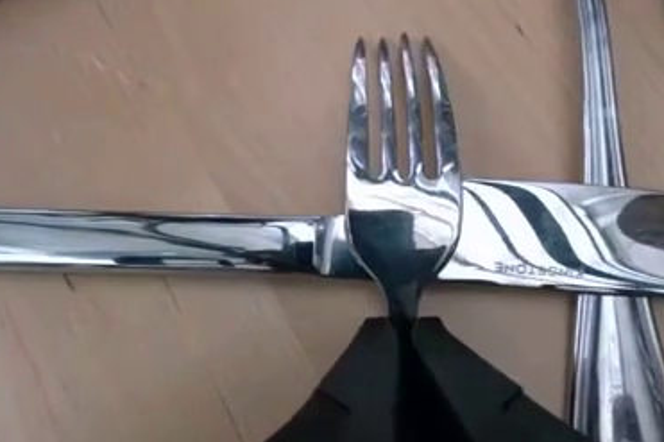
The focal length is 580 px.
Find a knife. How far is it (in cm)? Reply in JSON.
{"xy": [573, 238], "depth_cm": 9.8}
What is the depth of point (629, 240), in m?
0.10
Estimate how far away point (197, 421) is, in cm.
9.9
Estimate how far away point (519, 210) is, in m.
0.10
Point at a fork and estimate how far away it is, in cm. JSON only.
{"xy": [403, 204], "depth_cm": 9.8}
